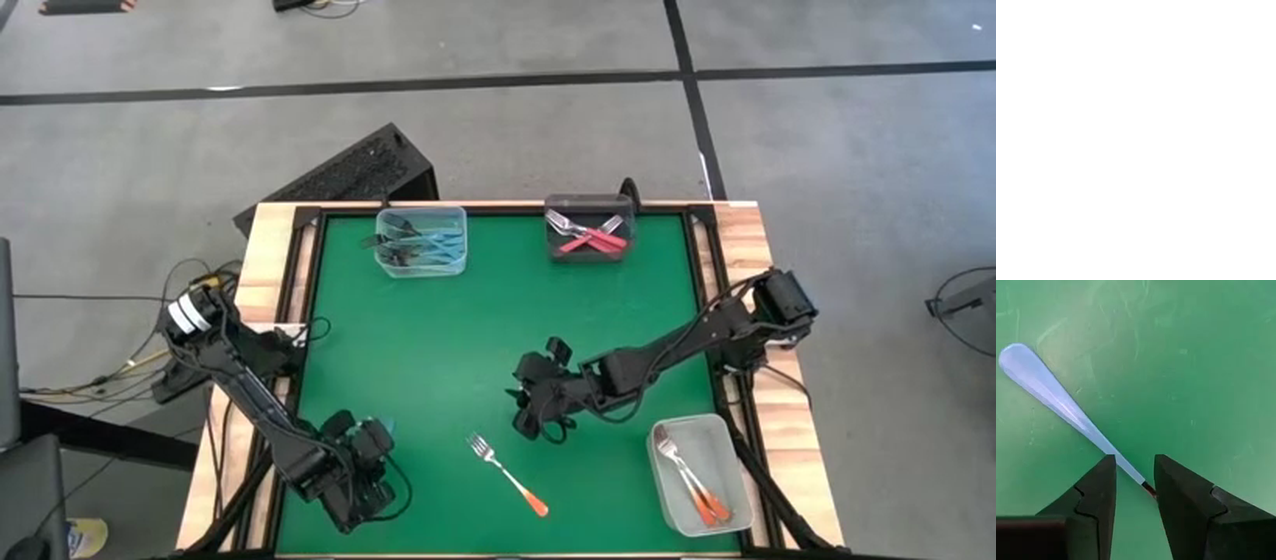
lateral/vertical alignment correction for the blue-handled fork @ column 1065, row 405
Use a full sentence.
Aiming the tool tip at the blue-handled fork @ column 1065, row 405 without moving forward requires 34 mm left and 20 mm up.
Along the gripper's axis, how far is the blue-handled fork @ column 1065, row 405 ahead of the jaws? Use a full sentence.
Counting only the direction the gripper points, the blue-handled fork @ column 1065, row 405 is ahead of the jaw tips by 27 mm.
